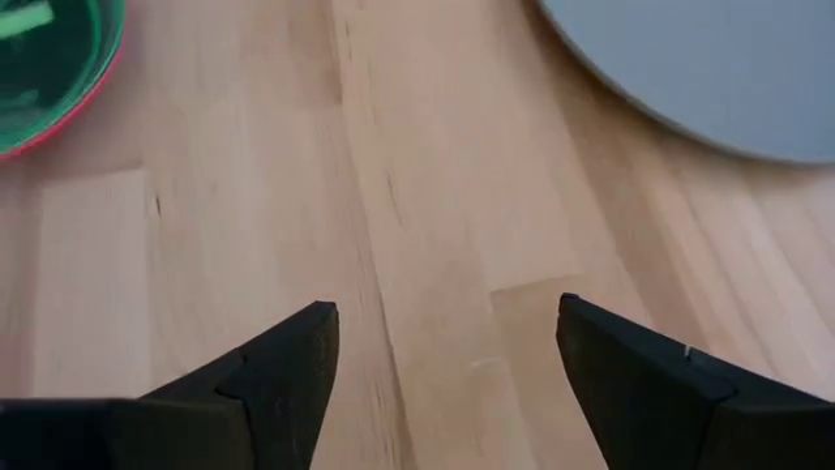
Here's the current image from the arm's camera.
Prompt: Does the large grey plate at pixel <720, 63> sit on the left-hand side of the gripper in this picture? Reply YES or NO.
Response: NO

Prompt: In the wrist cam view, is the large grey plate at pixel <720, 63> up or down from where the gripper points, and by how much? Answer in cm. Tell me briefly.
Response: It's 6.5 centimeters up.

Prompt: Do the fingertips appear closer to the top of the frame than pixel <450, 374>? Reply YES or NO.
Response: YES.

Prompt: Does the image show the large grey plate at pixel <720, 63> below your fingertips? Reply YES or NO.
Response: NO.

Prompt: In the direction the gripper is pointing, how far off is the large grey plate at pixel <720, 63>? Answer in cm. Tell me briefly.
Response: Roughly 16.8 centimeters.

